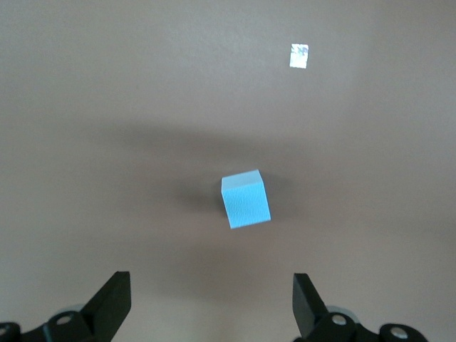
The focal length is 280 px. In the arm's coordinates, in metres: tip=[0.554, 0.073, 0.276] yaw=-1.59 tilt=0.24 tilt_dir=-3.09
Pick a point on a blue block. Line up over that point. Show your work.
Blue block: pixel (243, 189)
Where the gripper would land: (219, 156)
Gap right in the image ≈ 0.033 m
Gap up in the image ≈ -0.033 m
Image right, in the arm's axes = (cos(yaw), sin(yaw)) = (cos(-1.59), sin(-1.59)) = (-0.019, -1.000)
Image up, in the arm's axes = (-sin(yaw), cos(yaw)) = (1.000, -0.019)
Move = gap right × image right + gap up × image up = 0.033 × (-0.019, -1.000) + (-0.033) × (1.000, -0.019) = (-0.034, -0.032) m
Target = tip + move = (0.554, 0.073) + (-0.034, -0.032) = (0.520, 0.041) m
Length of the move = √((-0.034)² + (-0.032)²) = 0.047 m
Lined up to begin with (within 0.02 m)? 0.047 ≥ 0.02, so no
